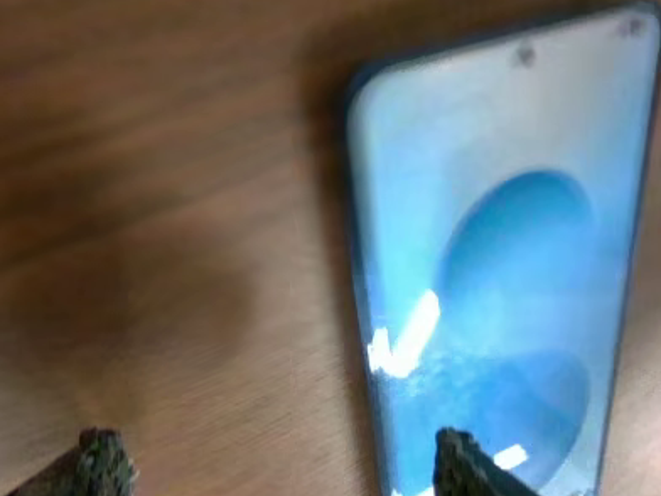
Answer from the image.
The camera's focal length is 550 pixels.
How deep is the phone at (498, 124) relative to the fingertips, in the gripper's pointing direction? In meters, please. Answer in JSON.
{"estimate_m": 0.04}
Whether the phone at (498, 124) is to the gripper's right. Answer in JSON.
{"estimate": true}
